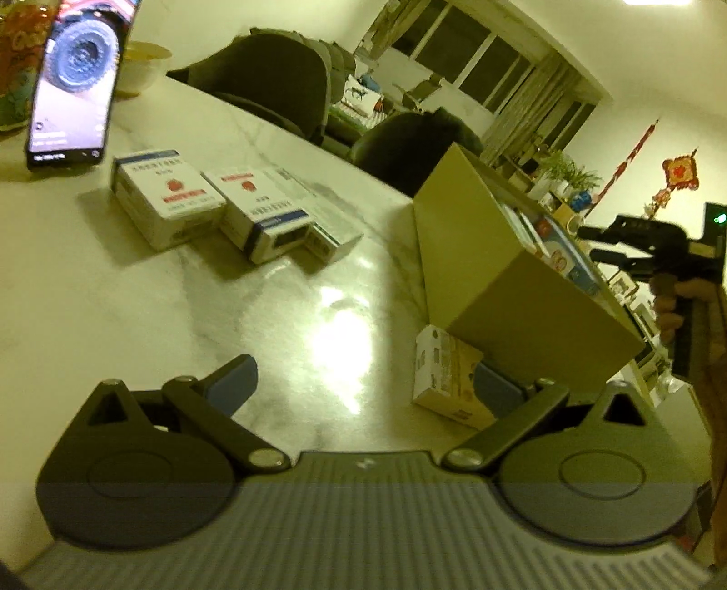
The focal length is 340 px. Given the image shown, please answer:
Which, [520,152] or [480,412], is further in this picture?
[520,152]

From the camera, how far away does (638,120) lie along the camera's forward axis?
2228 millimetres

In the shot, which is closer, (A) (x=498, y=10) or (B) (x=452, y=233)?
(B) (x=452, y=233)

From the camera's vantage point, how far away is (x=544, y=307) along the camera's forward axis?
0.23 metres

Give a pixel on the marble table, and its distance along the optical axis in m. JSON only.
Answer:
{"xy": [136, 318], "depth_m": 0.149}

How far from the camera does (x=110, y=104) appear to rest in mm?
175

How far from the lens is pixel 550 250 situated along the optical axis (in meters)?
0.44

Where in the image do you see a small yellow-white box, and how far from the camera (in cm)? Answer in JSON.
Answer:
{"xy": [443, 377], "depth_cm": 21.7}

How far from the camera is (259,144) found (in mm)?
363

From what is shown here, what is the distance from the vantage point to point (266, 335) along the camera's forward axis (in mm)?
192

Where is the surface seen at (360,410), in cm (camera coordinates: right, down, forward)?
(-0.5, 7.6, 18.9)

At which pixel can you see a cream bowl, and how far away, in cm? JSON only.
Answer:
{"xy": [141, 64], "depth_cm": 25.3}

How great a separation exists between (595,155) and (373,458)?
385.8 centimetres

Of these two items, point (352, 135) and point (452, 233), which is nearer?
point (452, 233)

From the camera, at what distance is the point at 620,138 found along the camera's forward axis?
2.44 m

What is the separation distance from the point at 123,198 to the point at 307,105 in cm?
89.9

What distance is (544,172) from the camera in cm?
317.0

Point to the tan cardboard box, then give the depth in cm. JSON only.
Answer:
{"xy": [477, 263], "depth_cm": 25.3}

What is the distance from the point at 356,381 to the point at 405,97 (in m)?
4.22

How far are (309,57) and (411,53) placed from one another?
11.990 feet

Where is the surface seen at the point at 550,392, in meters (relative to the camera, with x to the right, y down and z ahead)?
(0.052, 0.032, 0.082)

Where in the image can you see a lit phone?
(73, 77)
